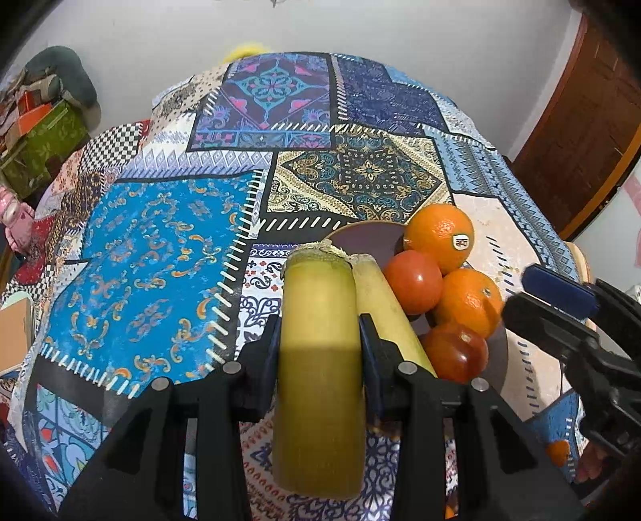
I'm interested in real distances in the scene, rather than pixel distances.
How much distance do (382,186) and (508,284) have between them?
18.7 cm

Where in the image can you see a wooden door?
(581, 120)

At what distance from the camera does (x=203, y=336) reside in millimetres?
147

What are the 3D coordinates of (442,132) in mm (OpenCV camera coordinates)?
(213, -222, 353)

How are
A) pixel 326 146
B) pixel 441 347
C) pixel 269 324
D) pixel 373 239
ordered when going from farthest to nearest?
pixel 326 146 → pixel 373 239 → pixel 441 347 → pixel 269 324

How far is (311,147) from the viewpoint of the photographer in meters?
0.30

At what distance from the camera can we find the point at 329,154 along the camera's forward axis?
0.29 meters

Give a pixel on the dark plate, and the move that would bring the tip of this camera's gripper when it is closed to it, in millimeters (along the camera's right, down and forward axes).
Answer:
(369,235), offset (43, -56, 85)

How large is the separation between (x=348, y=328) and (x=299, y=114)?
0.33 m

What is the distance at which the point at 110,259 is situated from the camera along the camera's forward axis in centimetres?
17.2

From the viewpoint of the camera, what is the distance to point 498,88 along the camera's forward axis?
3.445ft

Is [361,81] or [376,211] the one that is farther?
[361,81]

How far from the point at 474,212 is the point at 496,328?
0.586 feet

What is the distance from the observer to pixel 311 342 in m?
0.09

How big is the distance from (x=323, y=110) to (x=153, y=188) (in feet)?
0.87

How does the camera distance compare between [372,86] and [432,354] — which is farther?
[372,86]

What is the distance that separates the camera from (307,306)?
10.0 centimetres

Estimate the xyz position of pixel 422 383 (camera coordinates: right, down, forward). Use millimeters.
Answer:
(33, 40, 67)

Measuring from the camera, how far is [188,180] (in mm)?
264
